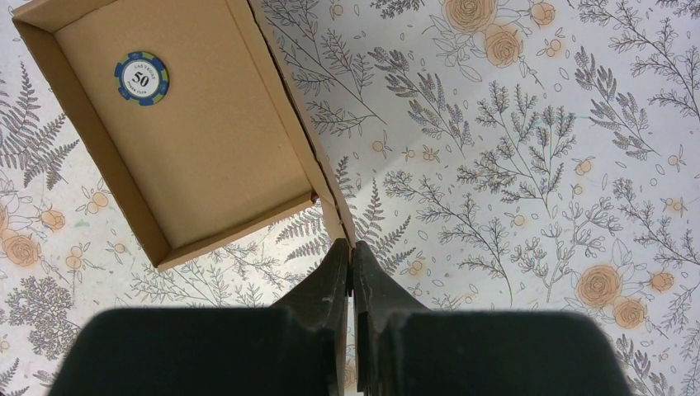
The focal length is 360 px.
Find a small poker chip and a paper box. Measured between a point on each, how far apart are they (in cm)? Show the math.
Small poker chip: at (142, 76), depth ~ 26.9 cm
Paper box: at (210, 157), depth ~ 28.3 cm
Offset across the image ~ 7.6 cm
Depth offset = 28.3 - 26.9 = 1.4 cm
Straight-line distance = sqrt(offset across the image**2 + depth offset**2) = sqrt(7.6**2 + 1.4**2) = 7.7 cm
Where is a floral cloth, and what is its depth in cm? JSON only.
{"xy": [503, 111], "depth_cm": 28.6}
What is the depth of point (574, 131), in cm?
28.9
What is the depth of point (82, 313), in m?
0.308
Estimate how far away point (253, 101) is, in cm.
27.7
